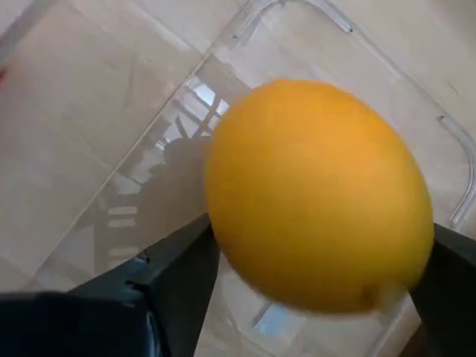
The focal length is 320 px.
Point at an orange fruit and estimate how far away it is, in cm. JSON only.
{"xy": [319, 188], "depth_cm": 6.9}
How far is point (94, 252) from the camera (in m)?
0.128
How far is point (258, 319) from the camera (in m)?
0.141
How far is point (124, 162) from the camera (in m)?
0.131
